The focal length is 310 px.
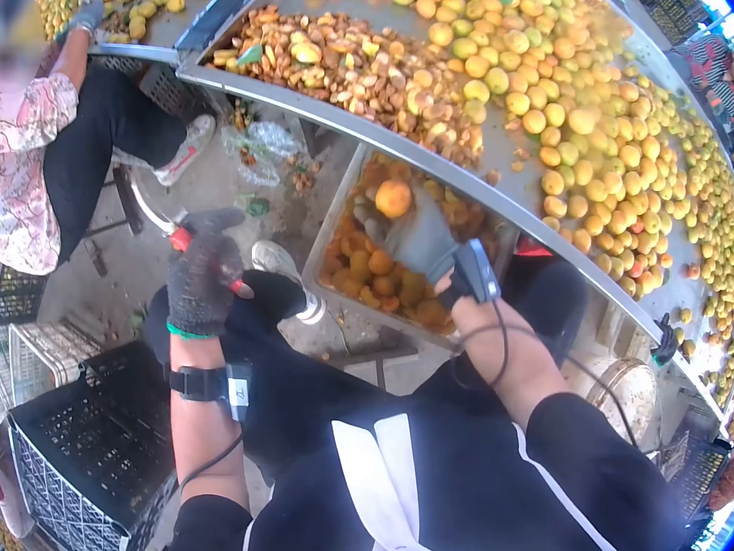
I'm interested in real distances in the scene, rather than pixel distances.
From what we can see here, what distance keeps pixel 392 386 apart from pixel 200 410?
24.41 inches

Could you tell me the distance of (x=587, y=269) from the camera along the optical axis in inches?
15.86

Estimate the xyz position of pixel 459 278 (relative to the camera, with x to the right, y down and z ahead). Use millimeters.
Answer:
(111, 3, 356)

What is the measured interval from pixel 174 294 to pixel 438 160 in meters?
0.354

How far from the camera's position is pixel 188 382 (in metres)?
0.269

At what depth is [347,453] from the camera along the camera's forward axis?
22.2cm

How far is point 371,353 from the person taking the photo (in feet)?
2.751

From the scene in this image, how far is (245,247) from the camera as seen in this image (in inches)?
32.01

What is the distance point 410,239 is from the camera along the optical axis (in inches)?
16.12

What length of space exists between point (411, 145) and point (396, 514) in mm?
392

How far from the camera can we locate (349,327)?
839mm

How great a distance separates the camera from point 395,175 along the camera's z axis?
24.55 inches

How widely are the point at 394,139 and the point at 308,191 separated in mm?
501

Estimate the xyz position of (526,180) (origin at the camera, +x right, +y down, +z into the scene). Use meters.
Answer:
(0.271, -0.158, 0.452)

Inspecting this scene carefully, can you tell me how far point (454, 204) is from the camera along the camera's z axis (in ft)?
2.022

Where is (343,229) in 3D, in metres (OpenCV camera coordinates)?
(-0.046, -0.091, 0.604)

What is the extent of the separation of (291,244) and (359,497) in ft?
2.399
